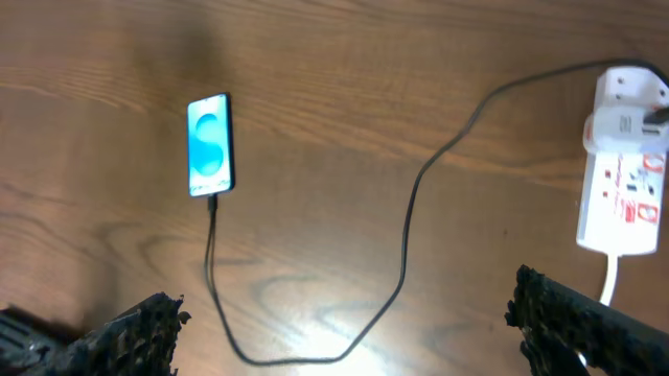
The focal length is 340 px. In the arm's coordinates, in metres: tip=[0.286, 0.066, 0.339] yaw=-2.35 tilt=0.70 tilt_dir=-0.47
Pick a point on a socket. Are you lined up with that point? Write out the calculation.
Socket: at (627, 166)
Where the gripper would land if lowered straight down: (401, 276)
Offset right in the image ≈ 0.243 m
Offset up in the image ≈ 0.117 m
Image right, in the arm's axes = (cos(yaw), sin(yaw)) = (cos(-2.35), sin(-2.35)) = (-0.703, -0.711)
Image up, in the arm's axes = (-sin(yaw), cos(yaw)) = (0.711, -0.703)
Move = offset right · image right + offset up · image up = 0.243 · (-0.703, -0.711) + 0.117 · (0.711, -0.703) = (-0.088, -0.255) m
Goal = tip + move = (0.286, 0.066) + (-0.088, -0.255) = (0.198, -0.189) m
Length of the move = √((-0.088)² + (-0.255)²) = 0.270 m
Lined up (within 0.02 m)? 0.270 ≥ 0.02, so no
